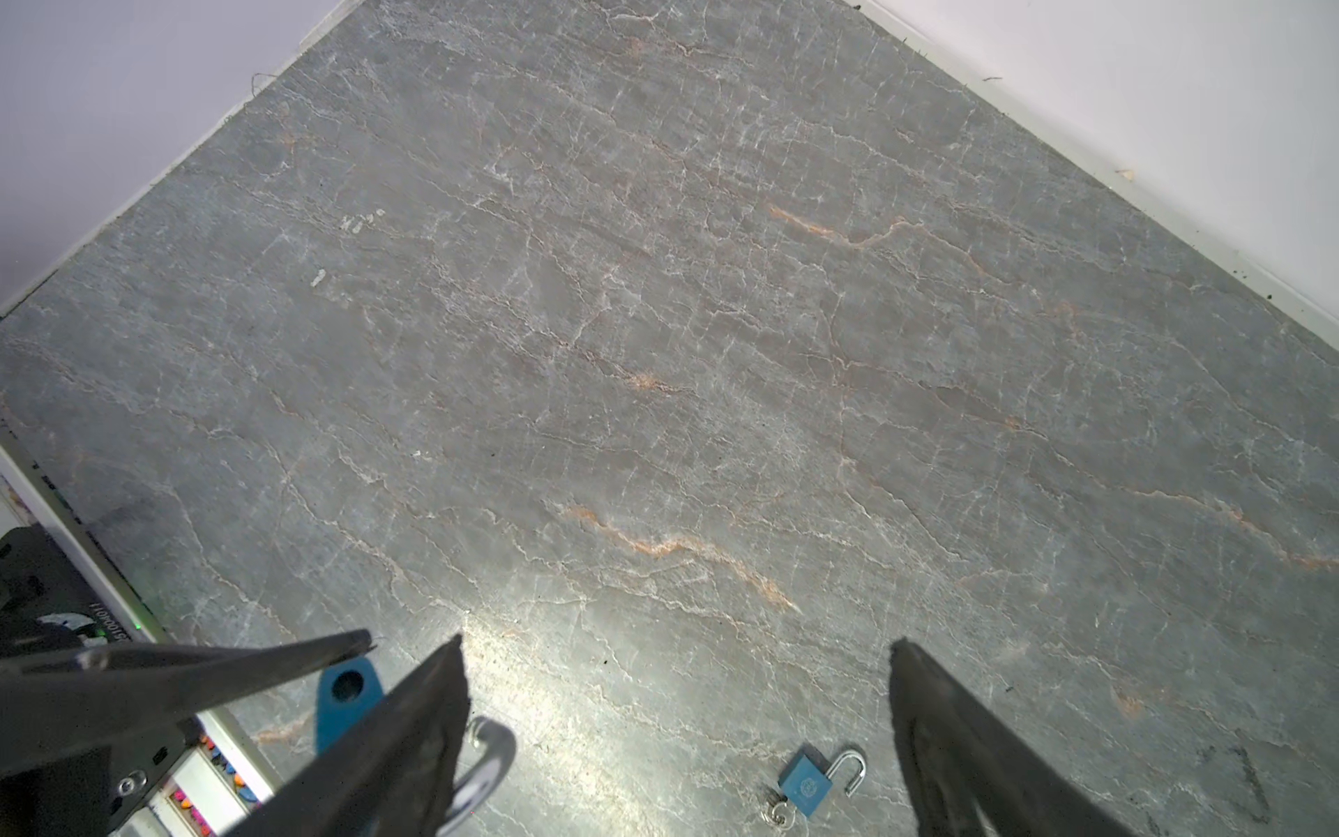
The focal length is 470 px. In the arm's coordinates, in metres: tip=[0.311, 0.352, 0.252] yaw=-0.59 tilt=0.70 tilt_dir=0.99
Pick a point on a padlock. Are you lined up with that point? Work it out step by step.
Padlock: at (806, 786)
Going straight down, the gripper lands at: (676, 565)
Offset right in the image ≈ 0.080 m
Offset up in the image ≈ -0.123 m
Image right, in the arm's axes = (cos(yaw), sin(yaw)) = (cos(-0.59), sin(-0.59)) = (0.831, -0.556)
Image up, in the arm's axes = (-sin(yaw), cos(yaw)) = (0.556, 0.831)
Move = offset right * image right + offset up * image up = 0.080 * (0.831, -0.556) + (-0.123) * (0.556, 0.831) = (-0.002, -0.147) m
Target = tip + move = (0.311, 0.352) + (-0.002, -0.147) = (0.309, 0.205) m
Distance to move = sqrt((-0.002)^2 + (-0.147)^2) = 0.147 m
Lined up (within 0.02 m)? 0.147 >= 0.02, so no
